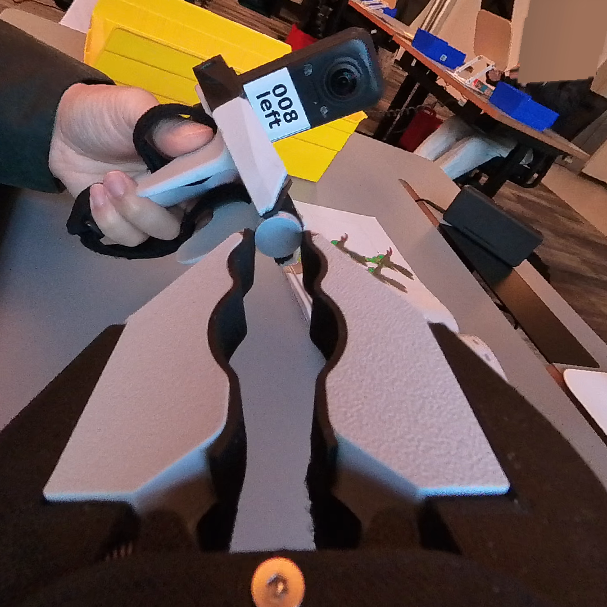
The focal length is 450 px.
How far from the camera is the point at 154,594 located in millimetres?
51

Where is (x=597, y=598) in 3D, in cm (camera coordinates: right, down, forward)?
(3.4, 3.4, 5.7)

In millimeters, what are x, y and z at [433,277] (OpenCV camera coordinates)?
(149, -33, 527)

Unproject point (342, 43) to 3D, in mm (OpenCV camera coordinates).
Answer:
(22, -147, 246)

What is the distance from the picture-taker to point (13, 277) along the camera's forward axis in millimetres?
266

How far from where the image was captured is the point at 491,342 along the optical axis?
47.6cm

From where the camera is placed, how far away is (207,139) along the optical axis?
0.196m

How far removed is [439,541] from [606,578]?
19 mm

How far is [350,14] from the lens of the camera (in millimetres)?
3417

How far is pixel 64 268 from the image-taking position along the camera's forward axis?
290 mm

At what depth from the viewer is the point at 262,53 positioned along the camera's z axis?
615 mm

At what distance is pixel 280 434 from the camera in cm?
27.8

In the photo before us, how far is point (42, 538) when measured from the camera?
60 millimetres
